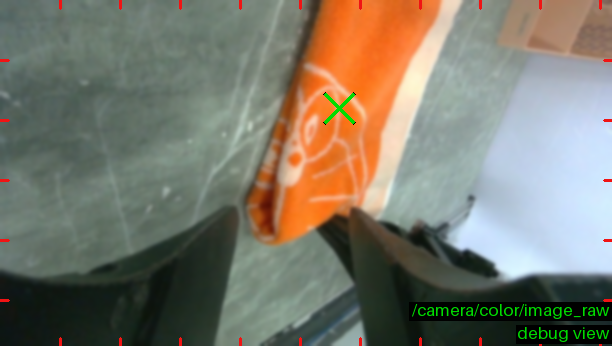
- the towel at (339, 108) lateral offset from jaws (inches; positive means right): 1.2
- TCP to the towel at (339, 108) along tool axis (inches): 4.0
